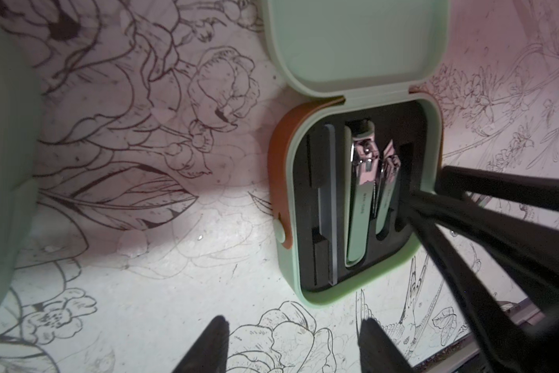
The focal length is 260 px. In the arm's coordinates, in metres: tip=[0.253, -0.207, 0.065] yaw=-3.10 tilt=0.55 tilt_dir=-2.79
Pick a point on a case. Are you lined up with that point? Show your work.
Case: pixel (354, 10)
Going straight down, the gripper lands at: (245, 258)
Offset right in the image: about 0.060 m
Offset up in the image: about 0.114 m
Image right, in the arm's axes = (cos(yaw), sin(yaw)) = (cos(-3.10), sin(-3.10)) = (-0.999, -0.042)
Image up, in the arm's axes = (-sin(yaw), cos(yaw)) = (0.042, -0.999)
Move = offset right * image right + offset up * image up = 0.060 * (-0.999, -0.042) + 0.114 * (0.042, -0.999) = (-0.055, -0.116) m
Target = tip + move = (0.253, -0.207) + (-0.055, -0.116) = (0.198, -0.323) m
Distance to move = sqrt((-0.055)^2 + (-0.116)^2) = 0.128 m
Lined up (within 0.02 m)? 0.128 >= 0.02, so no
